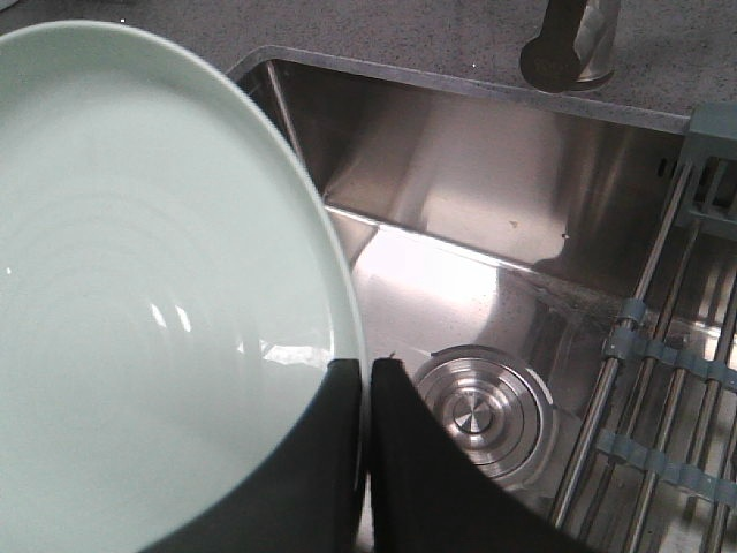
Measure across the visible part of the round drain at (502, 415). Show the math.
True span ≈ 12.8 cm
Endpoints: (445, 350), (542, 461)
Span in pixels = √((542 - 445)² + (461 - 350)²) = 147 px
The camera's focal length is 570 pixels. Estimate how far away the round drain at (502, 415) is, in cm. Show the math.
Depth = focal length × true span / span in pixels = 570 × 12.8 / 147 = 49.6 cm
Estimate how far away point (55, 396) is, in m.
0.16
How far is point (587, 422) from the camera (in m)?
0.28
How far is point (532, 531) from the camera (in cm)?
6.1
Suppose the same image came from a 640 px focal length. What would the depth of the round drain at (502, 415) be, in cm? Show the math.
Depth = focal length × true span / span in pixels = 640 × 12.8 / 147 = 55.7 cm
